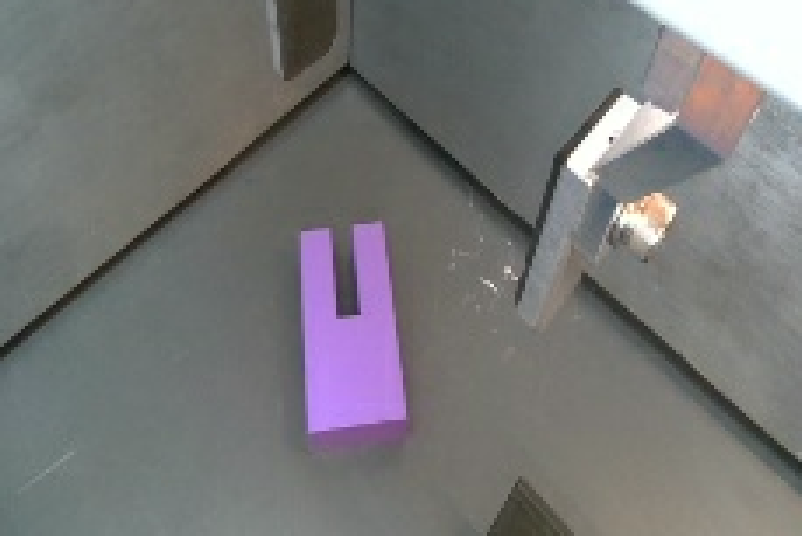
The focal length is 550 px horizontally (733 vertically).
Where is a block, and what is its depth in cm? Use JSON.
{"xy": [351, 362], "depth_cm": 29.5}
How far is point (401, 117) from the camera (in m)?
0.411
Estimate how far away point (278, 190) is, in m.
0.379
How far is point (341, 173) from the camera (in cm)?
38.6
